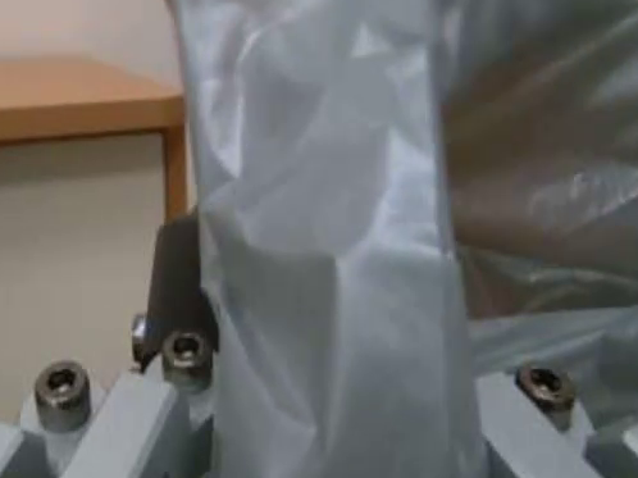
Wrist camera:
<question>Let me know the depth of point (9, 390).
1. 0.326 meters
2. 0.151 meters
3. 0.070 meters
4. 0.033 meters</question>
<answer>1</answer>
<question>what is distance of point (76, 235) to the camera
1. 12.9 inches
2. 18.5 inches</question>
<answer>1</answer>
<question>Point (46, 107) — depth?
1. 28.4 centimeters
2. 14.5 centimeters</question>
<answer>1</answer>
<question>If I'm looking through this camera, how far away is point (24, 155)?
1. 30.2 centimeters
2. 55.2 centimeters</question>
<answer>1</answer>
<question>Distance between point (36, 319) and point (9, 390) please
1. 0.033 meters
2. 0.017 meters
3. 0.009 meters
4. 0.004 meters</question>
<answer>1</answer>
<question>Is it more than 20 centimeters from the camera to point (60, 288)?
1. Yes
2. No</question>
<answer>1</answer>
